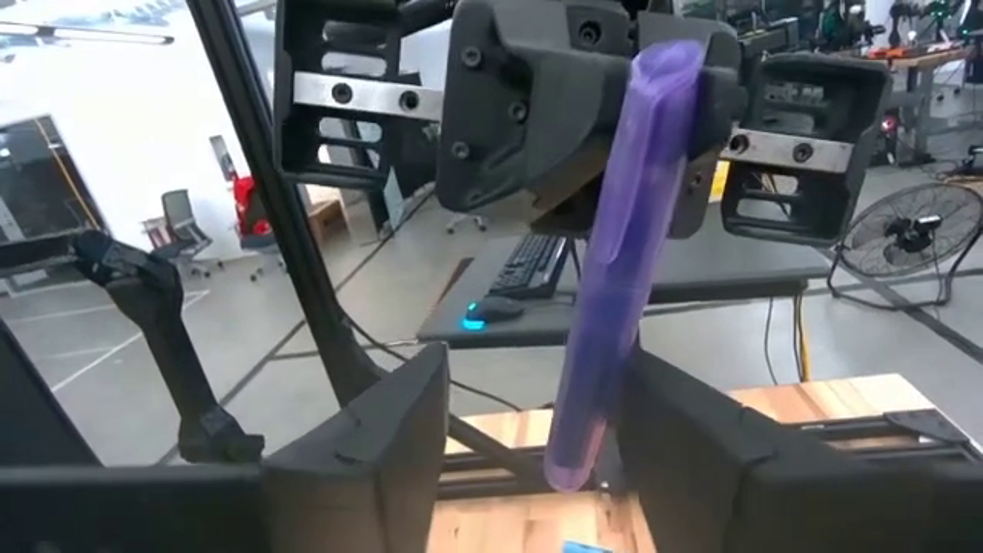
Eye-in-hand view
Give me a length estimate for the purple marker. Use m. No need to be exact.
Roughly 0.09 m at its longest.
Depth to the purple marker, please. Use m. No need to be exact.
The camera is 0.08 m from the purple marker.
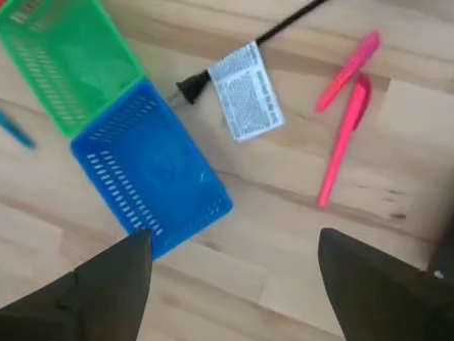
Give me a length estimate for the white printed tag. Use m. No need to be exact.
Roughly 0.09 m at its longest.
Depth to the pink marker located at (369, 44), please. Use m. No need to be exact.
The camera is 0.32 m from the pink marker located at (369, 44).
